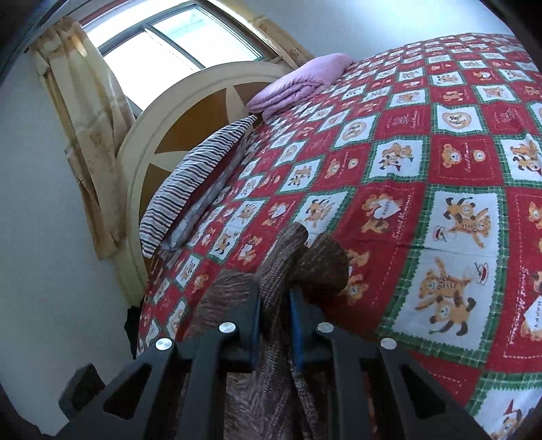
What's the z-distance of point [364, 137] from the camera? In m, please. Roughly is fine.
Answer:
0.29 m.
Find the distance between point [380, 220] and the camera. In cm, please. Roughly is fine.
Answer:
19 cm.
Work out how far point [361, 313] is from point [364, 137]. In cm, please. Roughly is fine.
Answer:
27 cm.
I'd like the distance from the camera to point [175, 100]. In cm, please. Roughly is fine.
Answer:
84 cm.
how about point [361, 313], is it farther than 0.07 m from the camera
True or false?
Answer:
True.
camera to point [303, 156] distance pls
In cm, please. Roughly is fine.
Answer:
41 cm.
